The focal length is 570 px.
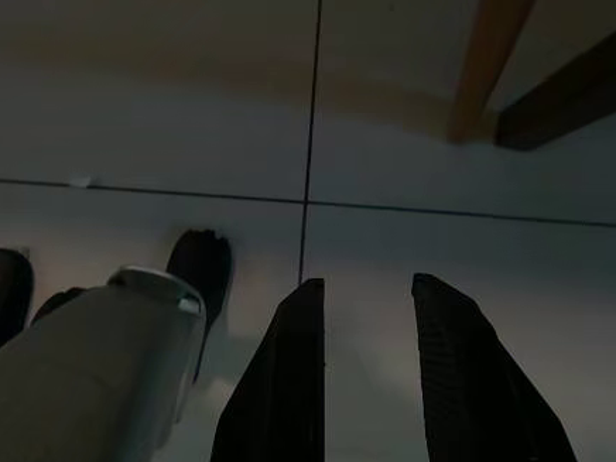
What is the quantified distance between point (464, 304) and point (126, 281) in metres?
0.232

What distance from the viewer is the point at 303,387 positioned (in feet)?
0.246

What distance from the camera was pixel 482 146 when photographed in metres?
0.676

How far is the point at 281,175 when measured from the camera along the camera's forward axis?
666 mm

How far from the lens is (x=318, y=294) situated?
0.308 feet

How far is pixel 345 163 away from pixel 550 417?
60.4 centimetres

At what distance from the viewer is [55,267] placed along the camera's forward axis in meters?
0.647

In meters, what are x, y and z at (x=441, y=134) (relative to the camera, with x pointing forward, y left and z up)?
(0.677, -0.159, 0.114)

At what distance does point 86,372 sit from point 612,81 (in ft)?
1.477

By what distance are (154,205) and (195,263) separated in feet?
0.282

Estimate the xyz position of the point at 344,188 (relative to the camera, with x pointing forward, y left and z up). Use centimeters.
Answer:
(66.5, -4.2, 4.9)

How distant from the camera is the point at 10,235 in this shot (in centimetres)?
65.2

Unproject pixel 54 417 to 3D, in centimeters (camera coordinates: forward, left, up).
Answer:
(14.5, 6.5, -4.8)

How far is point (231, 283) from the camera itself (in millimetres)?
652

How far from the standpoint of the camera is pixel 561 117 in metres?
0.547

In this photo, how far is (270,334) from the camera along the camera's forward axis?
0.087 m

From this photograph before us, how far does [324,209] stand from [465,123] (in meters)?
0.186

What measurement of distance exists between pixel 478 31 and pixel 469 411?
48.4 centimetres
